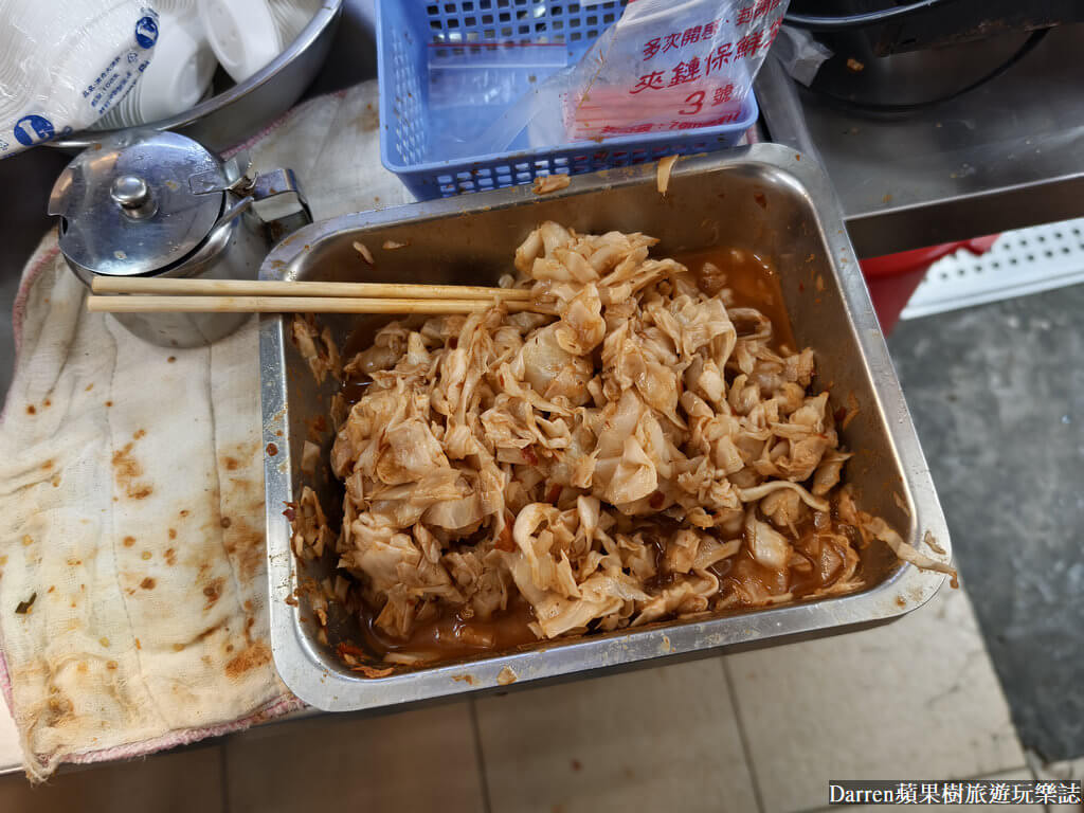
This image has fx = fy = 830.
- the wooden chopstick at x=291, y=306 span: 21.9 centimeters
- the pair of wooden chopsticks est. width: 1.4 centimeters
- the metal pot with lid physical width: 13.1 centimeters
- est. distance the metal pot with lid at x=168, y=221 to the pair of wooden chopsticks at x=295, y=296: 7.6 centimeters
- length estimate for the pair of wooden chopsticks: 21.7 centimeters
